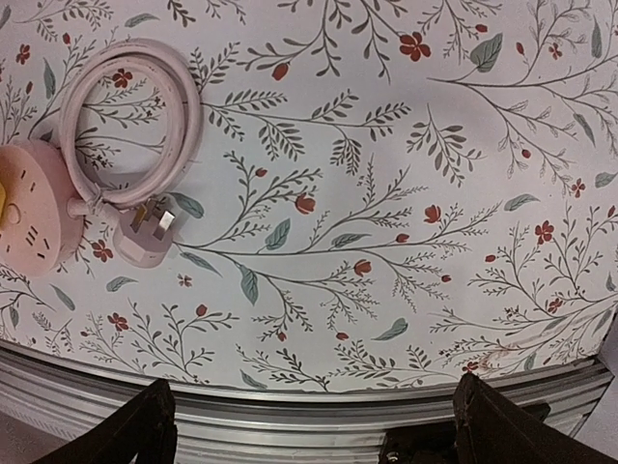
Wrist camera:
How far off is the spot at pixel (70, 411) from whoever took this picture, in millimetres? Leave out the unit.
280
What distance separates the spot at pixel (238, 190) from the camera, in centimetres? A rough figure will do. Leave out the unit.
20
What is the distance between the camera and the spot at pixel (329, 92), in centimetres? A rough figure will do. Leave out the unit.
18
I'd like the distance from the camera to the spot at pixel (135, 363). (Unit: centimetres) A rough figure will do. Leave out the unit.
25
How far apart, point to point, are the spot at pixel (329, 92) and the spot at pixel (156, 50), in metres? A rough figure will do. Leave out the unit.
0.11
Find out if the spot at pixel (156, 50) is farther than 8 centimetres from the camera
Yes
